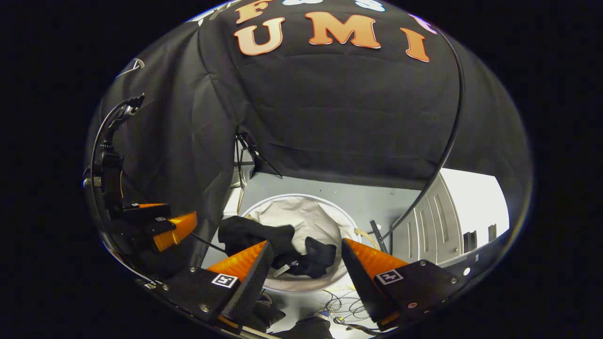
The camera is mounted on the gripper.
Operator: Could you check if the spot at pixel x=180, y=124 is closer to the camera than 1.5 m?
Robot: yep
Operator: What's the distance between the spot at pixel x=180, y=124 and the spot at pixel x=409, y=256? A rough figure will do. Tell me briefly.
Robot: Roughly 1.50 m.
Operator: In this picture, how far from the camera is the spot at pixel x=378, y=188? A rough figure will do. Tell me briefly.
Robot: Depth: 0.97 m.
